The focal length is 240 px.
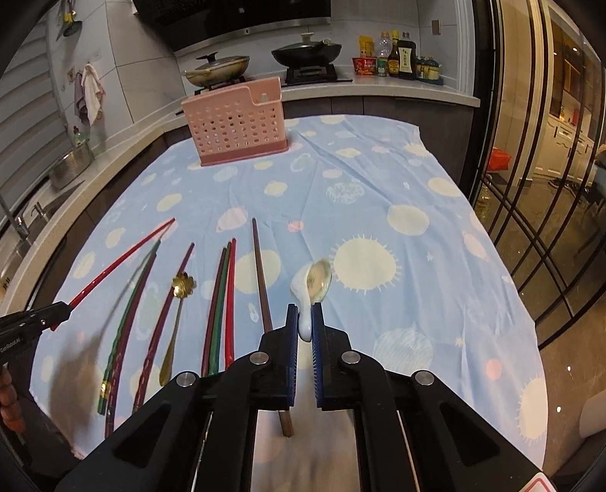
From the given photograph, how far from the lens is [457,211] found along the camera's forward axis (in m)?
0.263

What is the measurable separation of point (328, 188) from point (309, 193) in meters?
0.029

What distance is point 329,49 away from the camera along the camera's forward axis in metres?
0.740

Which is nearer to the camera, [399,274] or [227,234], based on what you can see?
[399,274]

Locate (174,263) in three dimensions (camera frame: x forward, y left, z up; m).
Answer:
(0.257, 0.155, -0.020)

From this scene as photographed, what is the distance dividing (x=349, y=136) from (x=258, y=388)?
0.499 m

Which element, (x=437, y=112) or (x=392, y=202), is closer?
(x=392, y=202)

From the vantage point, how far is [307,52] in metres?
0.745

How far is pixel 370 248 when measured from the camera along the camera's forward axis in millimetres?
237

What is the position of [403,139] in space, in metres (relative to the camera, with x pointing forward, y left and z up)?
(0.443, -0.215, 0.232)

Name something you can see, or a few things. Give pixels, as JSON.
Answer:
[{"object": "sauce bottles", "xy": [403, 59]}]

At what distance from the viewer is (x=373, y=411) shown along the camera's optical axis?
1.85 inches

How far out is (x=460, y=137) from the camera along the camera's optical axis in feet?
2.627

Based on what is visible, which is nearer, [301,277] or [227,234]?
[301,277]

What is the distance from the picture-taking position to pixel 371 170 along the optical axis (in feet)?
1.137

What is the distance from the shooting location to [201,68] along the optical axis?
77.9 cm

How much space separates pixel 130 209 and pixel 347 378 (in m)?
0.485

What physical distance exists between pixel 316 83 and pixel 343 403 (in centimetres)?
99.5
